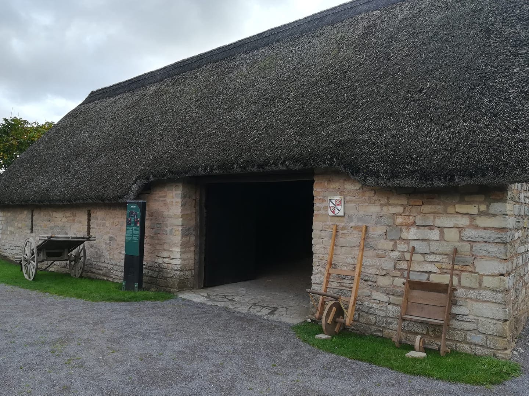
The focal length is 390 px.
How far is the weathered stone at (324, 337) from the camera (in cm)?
478.1
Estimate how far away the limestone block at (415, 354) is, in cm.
414.1
